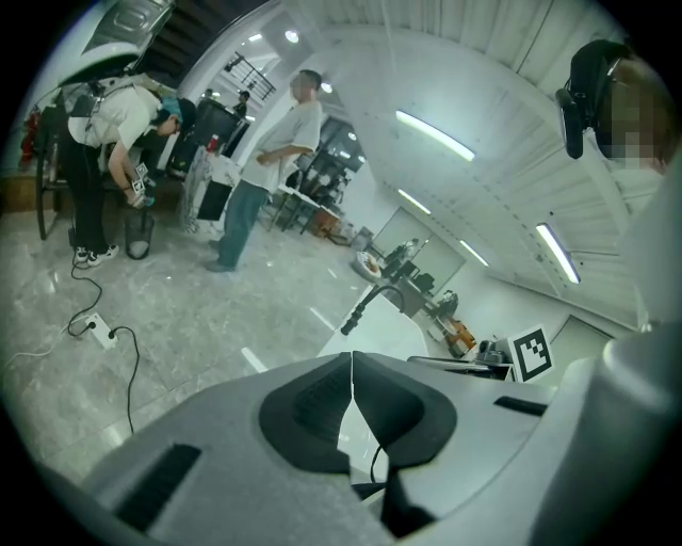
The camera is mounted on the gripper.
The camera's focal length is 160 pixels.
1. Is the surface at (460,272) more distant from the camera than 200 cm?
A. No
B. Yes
B
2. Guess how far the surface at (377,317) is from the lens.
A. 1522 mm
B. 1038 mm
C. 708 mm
A
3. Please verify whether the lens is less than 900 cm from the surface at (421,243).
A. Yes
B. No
A
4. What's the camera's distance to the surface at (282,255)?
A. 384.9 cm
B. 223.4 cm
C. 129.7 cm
B
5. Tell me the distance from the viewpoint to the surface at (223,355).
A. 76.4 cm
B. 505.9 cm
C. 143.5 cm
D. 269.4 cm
A
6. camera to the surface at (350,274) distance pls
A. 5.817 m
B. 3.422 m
B
